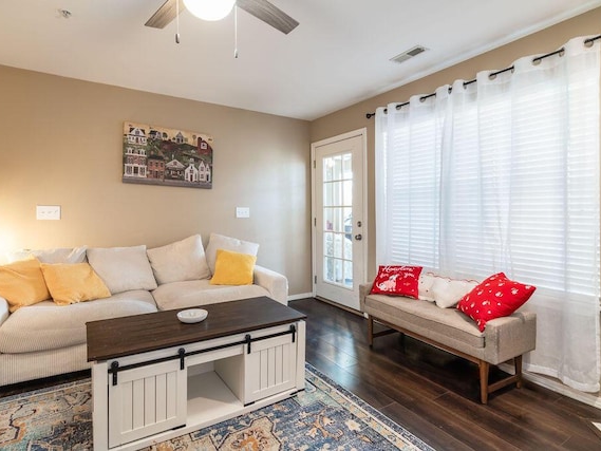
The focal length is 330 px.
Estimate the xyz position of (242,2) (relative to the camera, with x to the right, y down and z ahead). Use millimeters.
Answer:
(-296, -1132, 1664)

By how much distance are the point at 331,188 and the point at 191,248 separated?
1.95 meters

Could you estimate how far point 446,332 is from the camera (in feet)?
7.67

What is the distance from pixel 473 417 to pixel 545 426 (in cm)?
38

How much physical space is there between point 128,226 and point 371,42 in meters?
2.90

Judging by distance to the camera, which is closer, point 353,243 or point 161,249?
point 161,249

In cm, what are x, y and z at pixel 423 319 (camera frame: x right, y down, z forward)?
(92, 71, 250)

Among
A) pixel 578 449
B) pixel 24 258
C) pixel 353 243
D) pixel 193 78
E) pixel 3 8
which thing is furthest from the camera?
pixel 353 243

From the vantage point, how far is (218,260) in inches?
132

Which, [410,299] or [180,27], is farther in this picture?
[410,299]

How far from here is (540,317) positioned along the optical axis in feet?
7.74

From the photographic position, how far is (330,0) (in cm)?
205

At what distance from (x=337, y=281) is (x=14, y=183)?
3.56 meters

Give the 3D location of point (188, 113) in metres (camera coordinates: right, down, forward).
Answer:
(-1.29, -1.29, 3.75)

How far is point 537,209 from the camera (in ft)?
7.75

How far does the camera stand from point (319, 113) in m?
4.37

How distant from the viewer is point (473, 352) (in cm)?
217

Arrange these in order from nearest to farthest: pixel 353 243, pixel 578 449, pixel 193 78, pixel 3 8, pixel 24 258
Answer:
pixel 578 449 < pixel 3 8 < pixel 24 258 < pixel 193 78 < pixel 353 243

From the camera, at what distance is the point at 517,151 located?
8.06ft

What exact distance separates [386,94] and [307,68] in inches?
40.6

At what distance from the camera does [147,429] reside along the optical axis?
1.69m

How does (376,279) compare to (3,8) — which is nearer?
(3,8)

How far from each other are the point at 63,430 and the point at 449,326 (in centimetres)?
244
